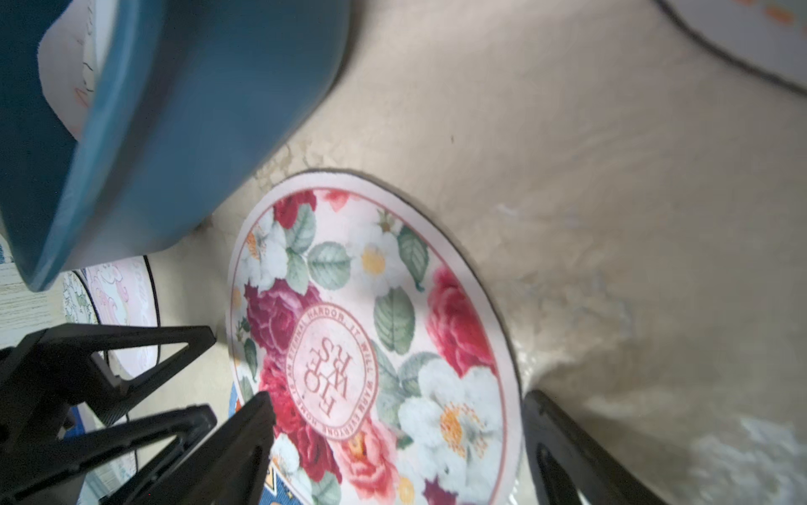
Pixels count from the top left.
tool tip to the bent rose-print coaster at pixel (365, 332), distance please The Euclidean distance from the gripper fingertips to the bent rose-print coaster at pixel (365, 332) is 0.042 m.
Compute the distance along the gripper's forward axis from the finger tips to the rose coaster at pixel (119, 283). In the gripper's forward direction, the gap from the tips to the rose coaster at pixel (119, 283) measures 0.186 m.
How far does the rose coaster at pixel (119, 283) sit to either side of the jaws? Taken left-right from the claw, the rose coaster at pixel (119, 283) is located 0.295 m to the left.
